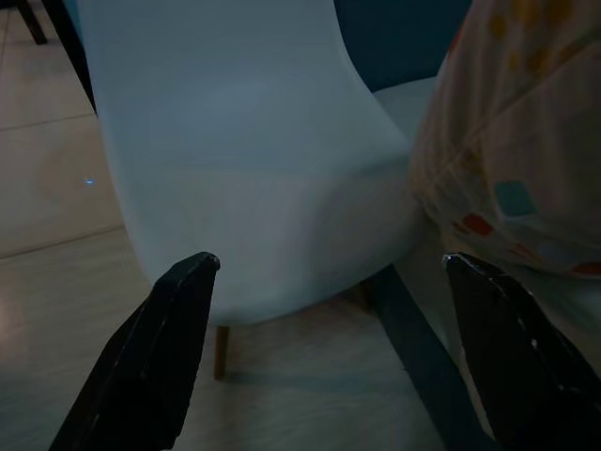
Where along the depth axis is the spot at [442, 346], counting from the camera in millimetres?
Estimated at 672 mm.
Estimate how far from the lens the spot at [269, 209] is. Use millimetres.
It's roughly 544 mm from the lens.
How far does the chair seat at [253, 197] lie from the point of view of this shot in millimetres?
557 mm from the camera.
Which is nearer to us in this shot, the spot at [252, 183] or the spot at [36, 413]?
The spot at [252, 183], it seems.
